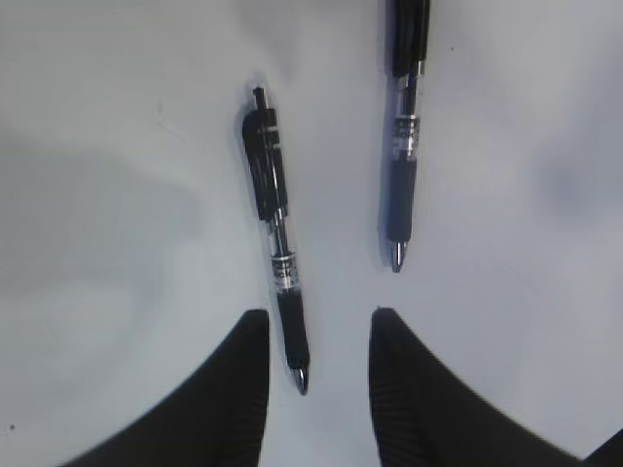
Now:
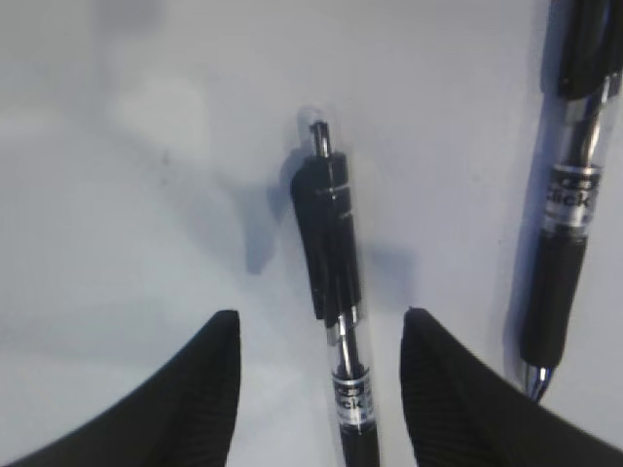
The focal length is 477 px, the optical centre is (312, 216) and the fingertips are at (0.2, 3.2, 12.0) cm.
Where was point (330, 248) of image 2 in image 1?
[267, 166]
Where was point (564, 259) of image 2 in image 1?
[405, 170]
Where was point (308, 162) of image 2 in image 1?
[252, 112]
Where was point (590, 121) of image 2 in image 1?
[410, 88]
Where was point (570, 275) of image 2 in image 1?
[409, 180]
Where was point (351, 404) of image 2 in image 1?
[284, 273]
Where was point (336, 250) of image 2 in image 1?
[271, 168]
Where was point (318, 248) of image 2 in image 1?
[260, 167]
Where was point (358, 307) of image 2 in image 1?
[286, 208]
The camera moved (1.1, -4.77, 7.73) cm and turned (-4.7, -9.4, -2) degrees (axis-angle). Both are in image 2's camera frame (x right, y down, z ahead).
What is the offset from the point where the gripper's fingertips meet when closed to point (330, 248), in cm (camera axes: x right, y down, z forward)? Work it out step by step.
In image 1: (267, 166)
Lens distortion: small
With the camera's turn undone = (267, 166) rotated by (4.7, 9.4, 2) degrees = (348, 126)
Parallax in y = 126 - 248 = -122 px
Pixels from centre = 126 - 216 = -90 px
Depth = (focal length × move down - pixels from centre × move ahead) / parallax = (477 × (-4.77) - (-90) × 7.73) / (-122) = (-2275.29 - (-695.7)) / (-122) = -1579.59 / (-122) = 12.9 cm
Right of the camera = (x - centre x) × depth / focal length = (330 - 312) × 12.9 / 477 = 0.5 cm
Down from the camera = (y - centre y) × depth / focal length = (248 - 216) × 12.9 / 477 = 0.9 cm
Offset = (right, down, depth) - fingertips = (0.5, 0.9, 12.9) - (0.2, 3.2, 12.0) = (0.3, -2.3, 0.9) cm
Would closing now pinch that exact spot? no
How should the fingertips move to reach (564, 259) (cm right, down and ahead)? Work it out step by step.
In image 1: (405, 170)
Lens distortion: small
With the camera's turn undone = (405, 170) rotated by (4.7, 9.4, 2) degrees = (494, 132)
Parallax in y = 132 - 259 = -127 px
Pixels from centre = 132 - 216 = -84 px
Depth = (focal length × move down - pixels from centre × move ahead) / parallax = (477 × (-4.77) - (-84) × 7.73) / (-127) = (-2275.29 - (-649.32)) / (-127) = -1625.97 / (-127) = 12.8 cm
Right of the camera = (x - centre x) × depth / focal length = (564 - 312) × 12.8 / 477 = 6.8 cm
Down from the camera = (y - centre y) × depth / focal length = (259 - 216) × 12.8 / 477 = 1.2 cm
Offset = (right, down, depth) - fingertips = (6.8, 1.2, 12.8) - (0.2, 3.2, 12.0) = (6.6, -2.0, 0.8) cm
Would closing now pinch that exact spot? no
